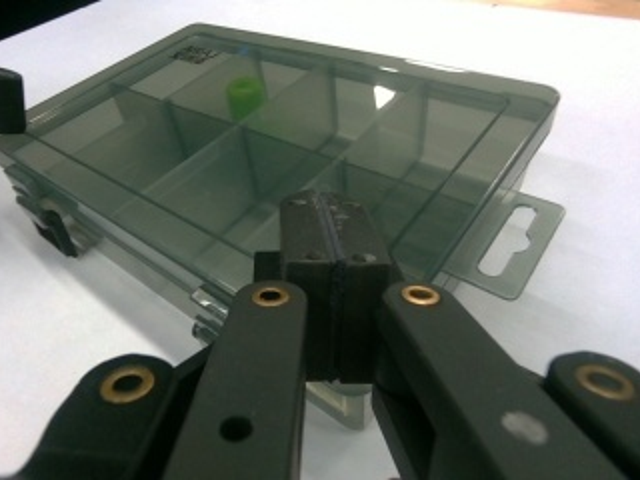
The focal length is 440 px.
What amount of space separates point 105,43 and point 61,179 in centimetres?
29.2

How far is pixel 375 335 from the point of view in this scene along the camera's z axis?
0.080m

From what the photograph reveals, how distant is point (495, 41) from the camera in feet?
0.984

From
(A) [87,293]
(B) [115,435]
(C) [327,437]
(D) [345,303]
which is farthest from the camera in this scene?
(A) [87,293]

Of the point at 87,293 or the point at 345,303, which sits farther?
the point at 87,293

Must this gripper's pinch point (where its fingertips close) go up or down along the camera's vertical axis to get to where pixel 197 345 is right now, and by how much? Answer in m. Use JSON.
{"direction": "down", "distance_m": 0.031}

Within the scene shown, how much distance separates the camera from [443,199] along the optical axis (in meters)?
0.127

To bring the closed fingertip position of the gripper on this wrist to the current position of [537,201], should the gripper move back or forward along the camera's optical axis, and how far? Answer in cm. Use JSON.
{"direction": "forward", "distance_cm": 2.6}

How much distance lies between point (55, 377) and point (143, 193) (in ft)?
0.240

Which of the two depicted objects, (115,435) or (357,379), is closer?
(115,435)

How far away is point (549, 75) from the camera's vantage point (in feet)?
0.861

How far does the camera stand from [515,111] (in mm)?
158

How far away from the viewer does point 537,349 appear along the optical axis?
0.142m

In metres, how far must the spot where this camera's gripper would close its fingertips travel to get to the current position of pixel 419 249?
0.026

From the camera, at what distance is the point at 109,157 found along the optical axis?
18.1cm

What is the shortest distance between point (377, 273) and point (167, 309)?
111mm

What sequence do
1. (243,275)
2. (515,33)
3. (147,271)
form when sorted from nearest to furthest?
(243,275), (147,271), (515,33)

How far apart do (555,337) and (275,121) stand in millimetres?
133

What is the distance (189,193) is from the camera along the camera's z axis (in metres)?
0.163

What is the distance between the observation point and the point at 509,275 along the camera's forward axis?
12.0 cm

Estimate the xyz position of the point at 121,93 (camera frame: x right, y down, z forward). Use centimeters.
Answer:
(-10.2, -7.5, 21.4)

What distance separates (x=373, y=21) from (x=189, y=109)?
0.722 feet

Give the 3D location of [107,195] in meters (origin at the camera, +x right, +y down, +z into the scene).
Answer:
(-0.072, -0.015, 0.142)

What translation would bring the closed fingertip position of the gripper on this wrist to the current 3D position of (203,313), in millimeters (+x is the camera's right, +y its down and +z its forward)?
(-31, 13, 0)

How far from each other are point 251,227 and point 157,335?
58 mm

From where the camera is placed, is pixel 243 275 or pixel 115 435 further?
pixel 243 275

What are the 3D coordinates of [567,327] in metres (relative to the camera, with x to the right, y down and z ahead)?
(0.080, 0.028, 0.147)
